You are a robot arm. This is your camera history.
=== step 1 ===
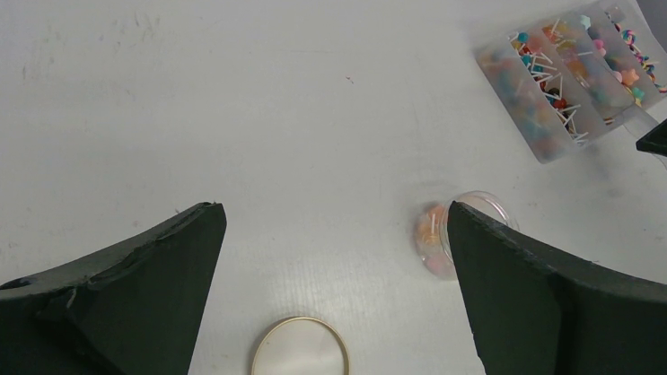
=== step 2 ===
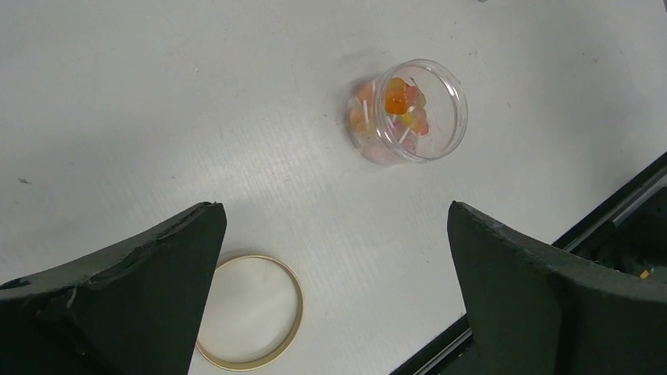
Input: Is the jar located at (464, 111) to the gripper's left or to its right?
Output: right
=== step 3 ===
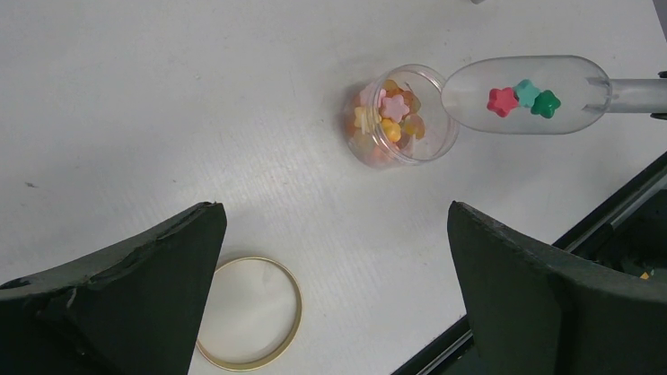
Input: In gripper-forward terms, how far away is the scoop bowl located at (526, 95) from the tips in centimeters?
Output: 13 cm
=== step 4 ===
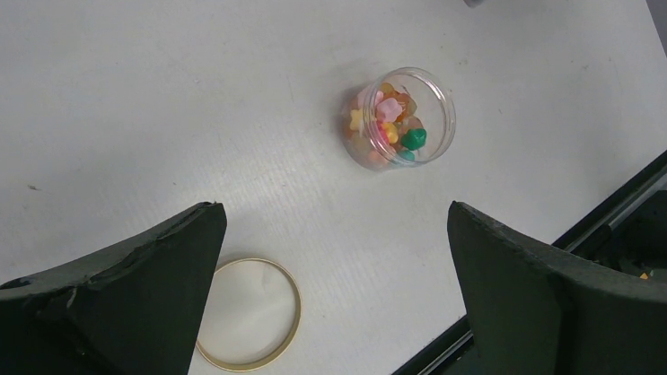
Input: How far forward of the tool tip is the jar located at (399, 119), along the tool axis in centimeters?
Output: 16 cm
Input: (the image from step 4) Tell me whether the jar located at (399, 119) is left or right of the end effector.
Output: right
